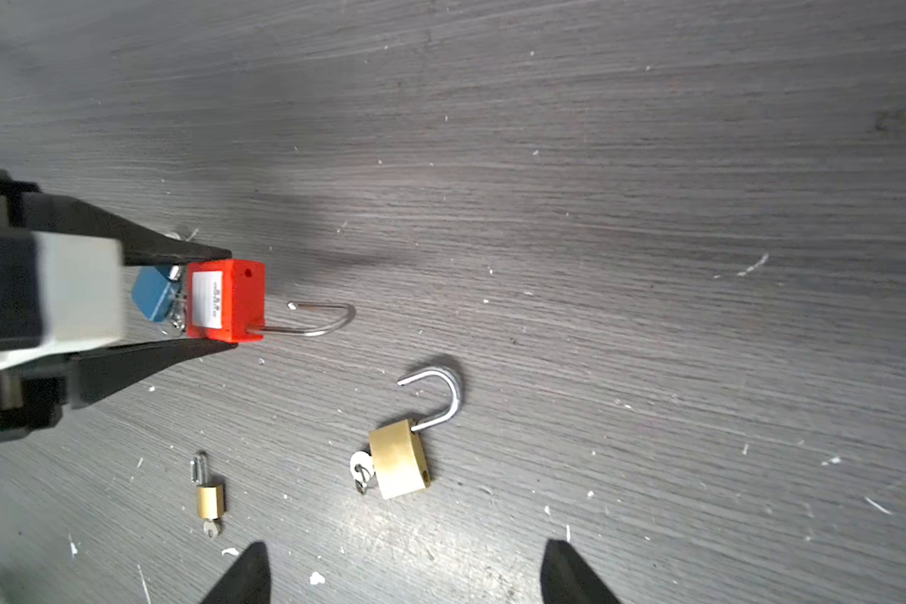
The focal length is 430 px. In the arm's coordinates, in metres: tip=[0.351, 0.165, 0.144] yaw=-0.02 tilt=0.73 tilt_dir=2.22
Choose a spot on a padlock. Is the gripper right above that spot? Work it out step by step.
Padlock: pixel (209, 491)
Spot straight below the gripper: (535, 451)
Offset right in the image ≈ -0.219 m
Offset up in the image ≈ -0.043 m
Image right, in the arm's axes = (cos(yaw), sin(yaw)) = (cos(-0.02), sin(-0.02)) = (1.000, -0.020)
Image up, in the arm's axes = (-sin(yaw), cos(yaw)) = (0.020, 1.000)
Move = offset right × image right + offset up × image up = -0.219 × (1.000, -0.020) + (-0.043) × (0.020, 1.000) = (-0.220, -0.039) m
Goal = tip + move = (0.351, 0.165) + (-0.220, -0.039) = (0.131, 0.126) m
Length of the move = √((-0.220)² + (-0.039)²) = 0.223 m
Lined up (within 0.02 m)? 0.223 ≥ 0.02, so no
